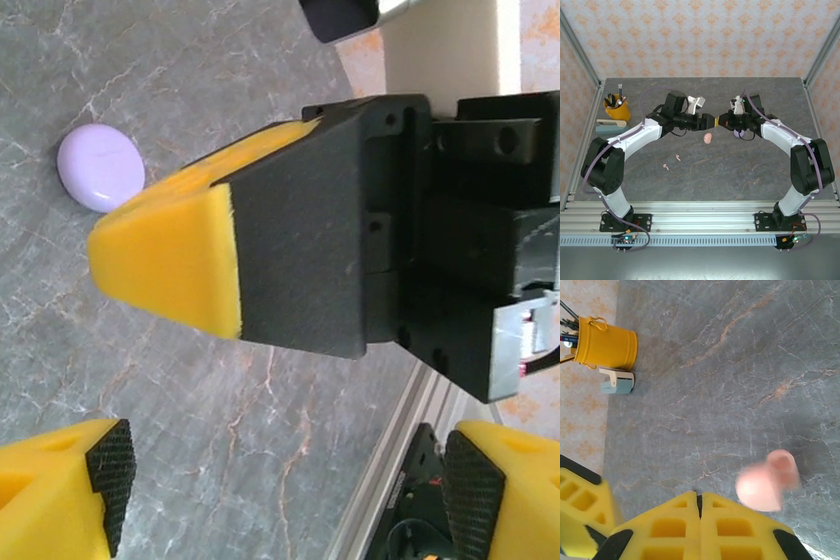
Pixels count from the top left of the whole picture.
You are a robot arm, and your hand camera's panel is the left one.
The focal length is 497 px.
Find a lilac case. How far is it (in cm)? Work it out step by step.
Location: (101, 166)
Endpoints: (64, 188), (133, 144)
Size in the image = sqrt((133 - 64)^2 + (188 - 144)^2) = 82 px
True size: about 4.7 cm
Distance from the camera = focal length * true size / size in the image = 497 * 4.7 / 82 = 28.5 cm
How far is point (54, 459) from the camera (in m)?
0.07
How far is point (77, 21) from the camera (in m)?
0.29
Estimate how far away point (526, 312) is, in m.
0.11
